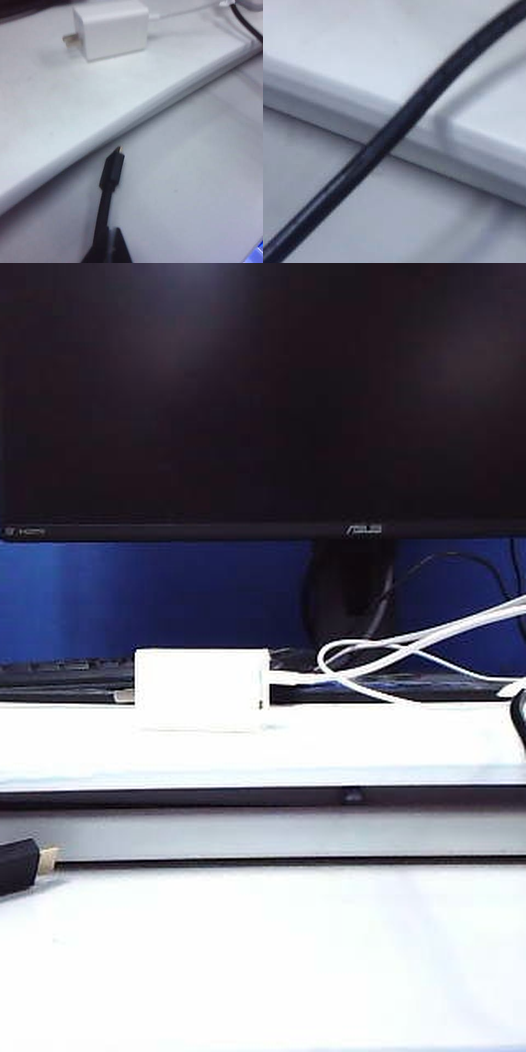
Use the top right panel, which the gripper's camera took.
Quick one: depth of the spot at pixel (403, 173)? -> around 8.3in
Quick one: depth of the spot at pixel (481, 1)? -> around 7.9in
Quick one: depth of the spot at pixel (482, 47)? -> around 6.2in
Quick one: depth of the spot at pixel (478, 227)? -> around 7.3in
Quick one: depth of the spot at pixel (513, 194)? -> around 6.5in
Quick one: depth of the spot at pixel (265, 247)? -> around 5.4in
